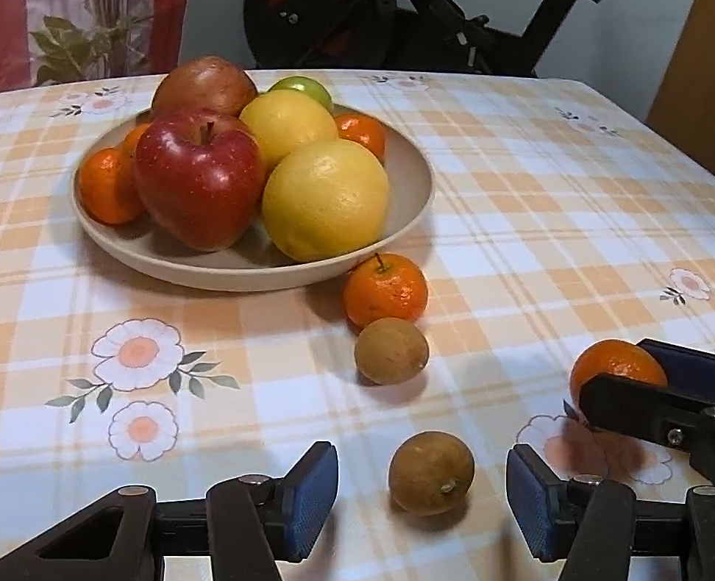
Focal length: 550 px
**Depth comparison between pixel 508,384 and pixel 607,148: which is farther?**
Pixel 607,148

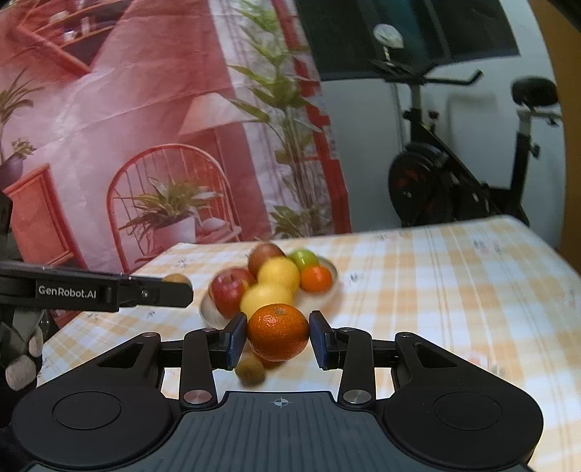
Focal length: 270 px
**Depth comparison between pixel 357,85 and pixel 187,234: which is farther?**
Pixel 357,85

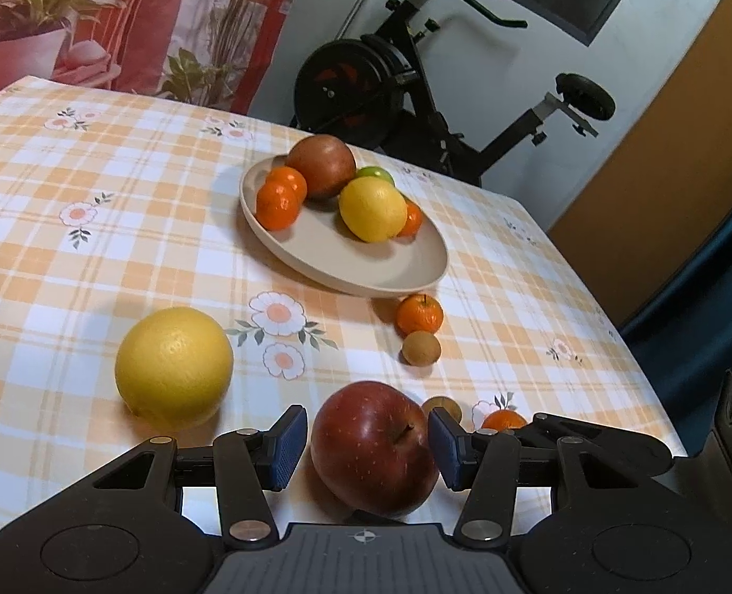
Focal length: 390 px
**Depth comparison between pixel 502,287 and pixel 172,95: which is farther?**
Pixel 172,95

